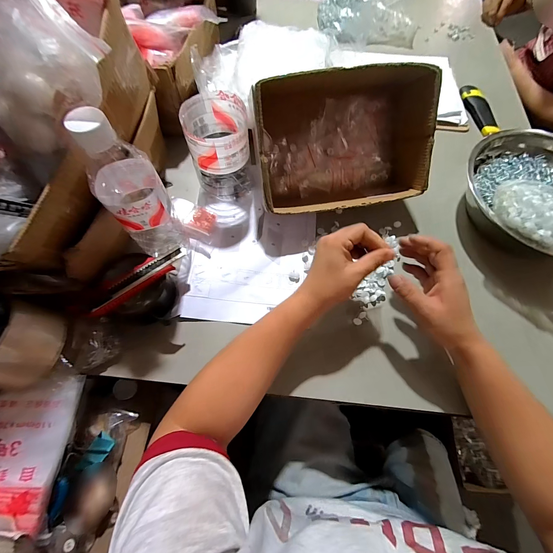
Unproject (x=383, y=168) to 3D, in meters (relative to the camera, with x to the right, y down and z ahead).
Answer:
(0.185, -0.186, 0.463)

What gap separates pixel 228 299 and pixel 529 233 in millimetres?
430

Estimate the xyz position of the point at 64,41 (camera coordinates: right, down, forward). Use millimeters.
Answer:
(-167, -186, 211)

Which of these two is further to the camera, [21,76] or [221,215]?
[221,215]

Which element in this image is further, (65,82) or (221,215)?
(221,215)

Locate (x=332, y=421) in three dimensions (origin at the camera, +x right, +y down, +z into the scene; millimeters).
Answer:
(97, 252, 464)

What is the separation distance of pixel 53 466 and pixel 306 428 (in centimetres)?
33.7

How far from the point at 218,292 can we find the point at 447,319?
0.29 metres

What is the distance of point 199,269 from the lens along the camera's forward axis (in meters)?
0.41

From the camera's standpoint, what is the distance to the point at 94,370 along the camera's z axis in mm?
346

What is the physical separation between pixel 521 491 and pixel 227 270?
43.5cm

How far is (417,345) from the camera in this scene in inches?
14.88

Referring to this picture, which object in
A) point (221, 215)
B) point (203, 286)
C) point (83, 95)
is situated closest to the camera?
point (83, 95)

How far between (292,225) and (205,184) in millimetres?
162

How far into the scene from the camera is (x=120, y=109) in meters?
0.32

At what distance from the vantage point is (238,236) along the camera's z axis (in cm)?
44.0

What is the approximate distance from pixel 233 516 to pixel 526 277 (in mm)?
526

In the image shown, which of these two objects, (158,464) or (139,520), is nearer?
(139,520)

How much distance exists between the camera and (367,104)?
422mm

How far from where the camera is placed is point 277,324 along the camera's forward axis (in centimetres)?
30.9

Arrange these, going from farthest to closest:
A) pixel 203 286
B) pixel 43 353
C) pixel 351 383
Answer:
pixel 203 286
pixel 351 383
pixel 43 353

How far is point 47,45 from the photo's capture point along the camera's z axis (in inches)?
8.26

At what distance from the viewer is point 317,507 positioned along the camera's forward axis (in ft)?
1.20
